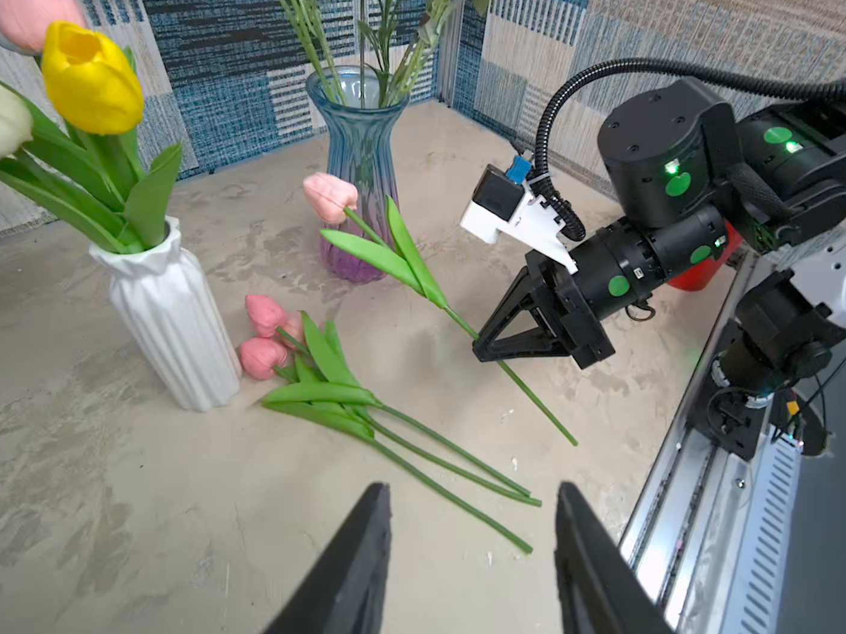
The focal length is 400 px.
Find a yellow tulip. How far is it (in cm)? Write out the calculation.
Location: (89, 77)
Edges: (84, 130), (101, 35)
Apparent size = sqrt((101 - 84)^2 + (130 - 35)^2) = 97 px
Actual size ≈ 3.9 cm
Distance = focal length * actual size / apparent size = 400 * 3.9 / 97 = 16.1 cm
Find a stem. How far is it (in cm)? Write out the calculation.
Location: (405, 464)
Edges: (369, 441), (532, 551)
Apparent size = sqrt((532 - 369)^2 + (551 - 441)^2) = 197 px
Actual size ≈ 17.1 cm
Distance = focal length * actual size / apparent size = 400 * 17.1 / 197 = 34.7 cm
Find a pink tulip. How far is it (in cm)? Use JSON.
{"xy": [329, 192], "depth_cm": 32.3}
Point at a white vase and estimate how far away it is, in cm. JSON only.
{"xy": [161, 294], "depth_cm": 28.3}
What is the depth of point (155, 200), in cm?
23.8
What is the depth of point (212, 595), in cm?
29.5
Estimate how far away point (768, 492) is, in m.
0.419
